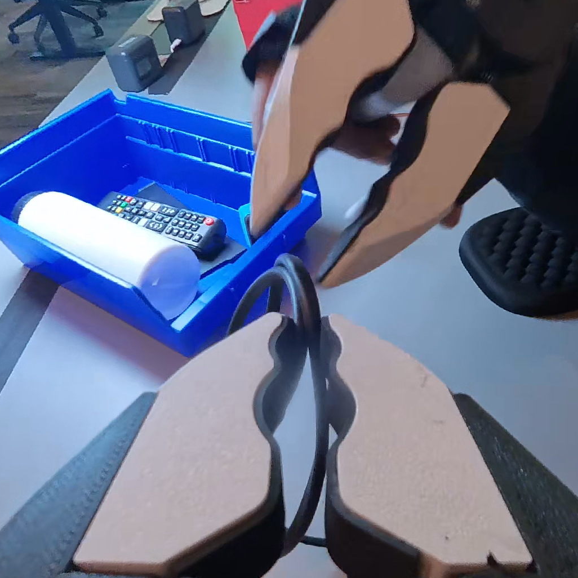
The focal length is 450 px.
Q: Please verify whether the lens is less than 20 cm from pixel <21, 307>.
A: no
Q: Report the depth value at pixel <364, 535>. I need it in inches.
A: Pixel <364, 535> appears at a camera distance of 2.5 in.
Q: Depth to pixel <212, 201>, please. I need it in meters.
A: From the viewpoint of this photo, pixel <212, 201> is 0.564 m away.
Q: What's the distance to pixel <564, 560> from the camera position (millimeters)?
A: From where the picture was taken, pixel <564, 560> is about 58 mm away.
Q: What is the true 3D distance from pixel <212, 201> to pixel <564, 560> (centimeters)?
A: The Euclidean distance from pixel <212, 201> to pixel <564, 560> measures 54.0 cm.
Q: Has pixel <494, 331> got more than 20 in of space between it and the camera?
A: no
